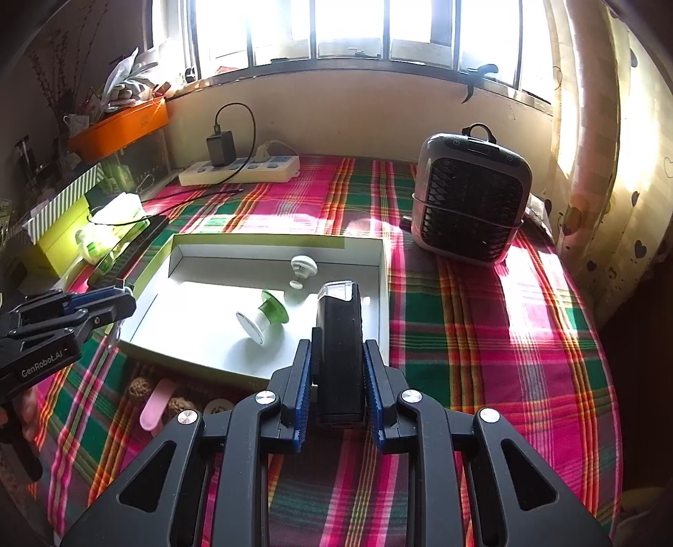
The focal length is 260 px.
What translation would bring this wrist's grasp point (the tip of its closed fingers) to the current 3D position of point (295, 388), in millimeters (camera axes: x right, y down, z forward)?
(-14, 0, -47)

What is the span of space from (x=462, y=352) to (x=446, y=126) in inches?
17.60

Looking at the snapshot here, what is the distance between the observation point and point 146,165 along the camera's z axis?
451mm

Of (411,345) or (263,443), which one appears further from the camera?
(411,345)

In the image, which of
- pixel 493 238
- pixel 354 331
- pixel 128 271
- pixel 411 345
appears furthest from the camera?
pixel 128 271

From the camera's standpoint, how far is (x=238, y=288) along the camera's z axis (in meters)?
0.246

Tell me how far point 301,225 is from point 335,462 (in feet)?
0.876

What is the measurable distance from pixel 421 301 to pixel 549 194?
0.393 m

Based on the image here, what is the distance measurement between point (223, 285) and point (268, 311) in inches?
3.31

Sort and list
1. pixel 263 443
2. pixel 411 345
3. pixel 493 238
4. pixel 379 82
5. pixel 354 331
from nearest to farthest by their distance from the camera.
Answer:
pixel 263 443 → pixel 354 331 → pixel 411 345 → pixel 493 238 → pixel 379 82

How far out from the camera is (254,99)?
437 mm

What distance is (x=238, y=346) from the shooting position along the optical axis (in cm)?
20.2

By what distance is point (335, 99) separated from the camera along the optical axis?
0.425 m

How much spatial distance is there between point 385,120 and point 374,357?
19.55 inches

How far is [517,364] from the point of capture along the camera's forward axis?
180 millimetres

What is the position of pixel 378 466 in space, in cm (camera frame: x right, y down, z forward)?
(2.9, 12.2, 13.8)

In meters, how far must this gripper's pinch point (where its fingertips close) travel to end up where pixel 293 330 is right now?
0.092

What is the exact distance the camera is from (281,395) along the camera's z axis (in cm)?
8.0

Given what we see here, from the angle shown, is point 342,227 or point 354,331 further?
point 342,227

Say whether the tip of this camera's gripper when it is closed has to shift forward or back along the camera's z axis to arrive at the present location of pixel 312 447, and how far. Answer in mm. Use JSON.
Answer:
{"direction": "forward", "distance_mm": 19}

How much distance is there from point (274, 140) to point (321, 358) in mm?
486

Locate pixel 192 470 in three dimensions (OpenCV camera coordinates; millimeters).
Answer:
(-37, 49, 47)

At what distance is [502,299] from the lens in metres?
0.233

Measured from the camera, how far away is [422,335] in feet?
0.682

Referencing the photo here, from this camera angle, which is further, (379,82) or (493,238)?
(379,82)

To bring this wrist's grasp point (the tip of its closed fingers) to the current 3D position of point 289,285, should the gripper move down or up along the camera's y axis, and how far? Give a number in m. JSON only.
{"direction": "up", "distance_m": 0.034}

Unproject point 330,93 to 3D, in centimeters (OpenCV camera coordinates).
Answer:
(-0.8, -37.5, 41.6)
